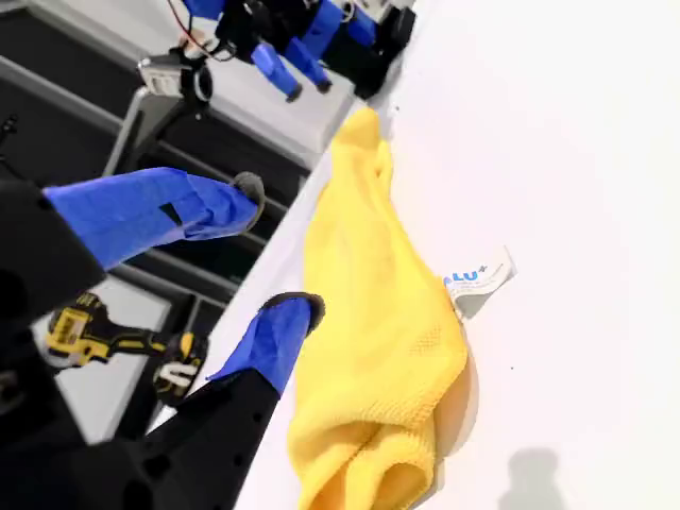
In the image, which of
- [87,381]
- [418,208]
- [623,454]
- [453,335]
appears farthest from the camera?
[87,381]

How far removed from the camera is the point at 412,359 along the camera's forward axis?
0.646ft

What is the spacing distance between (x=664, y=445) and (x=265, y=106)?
1802mm

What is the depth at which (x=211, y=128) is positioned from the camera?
198.2cm

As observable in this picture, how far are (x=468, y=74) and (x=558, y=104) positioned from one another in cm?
13.5

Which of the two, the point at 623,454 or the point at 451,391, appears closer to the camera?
the point at 623,454

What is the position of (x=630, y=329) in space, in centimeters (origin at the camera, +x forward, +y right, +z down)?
(15.2, 9.0, 2.4)

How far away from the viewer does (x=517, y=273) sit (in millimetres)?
207

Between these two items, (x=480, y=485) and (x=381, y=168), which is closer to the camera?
(x=480, y=485)

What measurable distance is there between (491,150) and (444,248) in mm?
63

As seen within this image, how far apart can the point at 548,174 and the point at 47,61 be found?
216.1cm

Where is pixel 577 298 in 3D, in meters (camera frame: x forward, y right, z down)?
(0.174, 0.084, 0.016)

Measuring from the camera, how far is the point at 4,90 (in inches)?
69.34

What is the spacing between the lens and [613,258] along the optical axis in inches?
6.65

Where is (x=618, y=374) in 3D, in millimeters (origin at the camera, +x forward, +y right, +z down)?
(148, 85, 37)

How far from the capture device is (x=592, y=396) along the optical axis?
15.2 centimetres

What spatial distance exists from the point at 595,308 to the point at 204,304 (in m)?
1.593

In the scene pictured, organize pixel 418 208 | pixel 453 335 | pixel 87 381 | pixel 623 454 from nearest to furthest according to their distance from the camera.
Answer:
pixel 623 454 → pixel 453 335 → pixel 418 208 → pixel 87 381

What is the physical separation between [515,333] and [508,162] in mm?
103

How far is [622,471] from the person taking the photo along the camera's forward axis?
0.134 metres

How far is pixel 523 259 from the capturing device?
0.208m

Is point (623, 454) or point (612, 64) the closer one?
point (623, 454)

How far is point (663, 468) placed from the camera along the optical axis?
0.126 metres
